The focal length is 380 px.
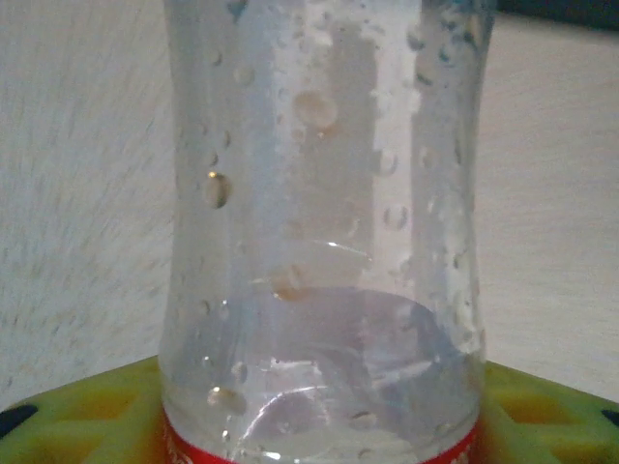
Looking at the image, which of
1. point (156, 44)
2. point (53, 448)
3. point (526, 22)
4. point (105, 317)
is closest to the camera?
point (53, 448)

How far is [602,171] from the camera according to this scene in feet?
1.131

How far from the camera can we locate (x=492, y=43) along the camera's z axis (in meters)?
0.340

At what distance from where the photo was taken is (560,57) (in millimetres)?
355

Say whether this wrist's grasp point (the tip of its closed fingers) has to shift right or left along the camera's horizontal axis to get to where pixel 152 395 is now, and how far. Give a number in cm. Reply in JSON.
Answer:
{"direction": "left", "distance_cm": 2.9}

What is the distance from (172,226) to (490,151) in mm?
267

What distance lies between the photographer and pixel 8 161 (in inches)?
9.63

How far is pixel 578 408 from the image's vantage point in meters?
0.062

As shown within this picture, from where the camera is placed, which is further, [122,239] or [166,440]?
[122,239]

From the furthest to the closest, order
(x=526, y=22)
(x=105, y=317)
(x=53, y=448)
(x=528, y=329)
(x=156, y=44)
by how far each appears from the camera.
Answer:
(x=526, y=22) > (x=528, y=329) > (x=156, y=44) > (x=105, y=317) > (x=53, y=448)

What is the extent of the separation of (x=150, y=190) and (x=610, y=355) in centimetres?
39.3

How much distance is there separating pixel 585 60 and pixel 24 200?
0.490 m

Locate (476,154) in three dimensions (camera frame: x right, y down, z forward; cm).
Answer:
(14.2, -6.6, 31.9)

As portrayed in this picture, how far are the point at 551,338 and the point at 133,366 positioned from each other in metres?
0.334

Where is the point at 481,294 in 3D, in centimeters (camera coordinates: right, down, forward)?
(13.7, 5.0, 30.0)

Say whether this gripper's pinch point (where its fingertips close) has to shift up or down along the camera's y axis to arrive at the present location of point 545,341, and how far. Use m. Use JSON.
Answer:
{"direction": "down", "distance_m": 0.056}

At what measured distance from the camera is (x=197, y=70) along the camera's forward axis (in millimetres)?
275

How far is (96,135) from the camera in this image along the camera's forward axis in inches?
10.17

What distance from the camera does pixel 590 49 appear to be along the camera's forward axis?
36.4cm

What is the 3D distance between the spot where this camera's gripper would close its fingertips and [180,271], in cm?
18.4

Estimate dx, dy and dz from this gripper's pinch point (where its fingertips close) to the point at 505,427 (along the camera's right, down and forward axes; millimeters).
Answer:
(29, -4, -36)

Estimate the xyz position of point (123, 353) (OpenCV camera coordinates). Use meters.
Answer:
(-0.120, 0.079, 0.241)

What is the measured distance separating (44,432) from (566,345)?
1.190 ft

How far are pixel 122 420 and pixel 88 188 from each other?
23.5 cm

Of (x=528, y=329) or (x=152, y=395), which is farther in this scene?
(x=528, y=329)

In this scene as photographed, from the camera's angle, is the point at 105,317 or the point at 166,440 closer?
the point at 166,440

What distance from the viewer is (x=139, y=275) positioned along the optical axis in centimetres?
25.1
